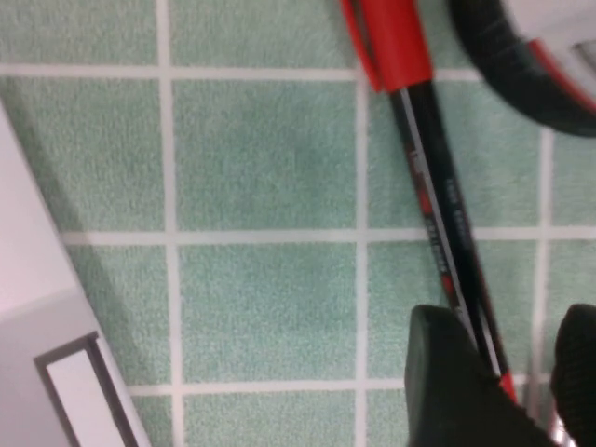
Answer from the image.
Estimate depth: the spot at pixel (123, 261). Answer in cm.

The depth is 16.4 centimeters.

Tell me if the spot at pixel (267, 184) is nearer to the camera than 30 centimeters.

Yes.

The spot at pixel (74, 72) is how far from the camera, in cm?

Maybe 15.7 centimeters.

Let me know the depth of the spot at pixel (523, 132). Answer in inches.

Looks like 6.6 inches.

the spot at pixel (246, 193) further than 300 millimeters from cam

No.

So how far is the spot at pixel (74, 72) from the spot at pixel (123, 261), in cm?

approx 5.4 centimeters

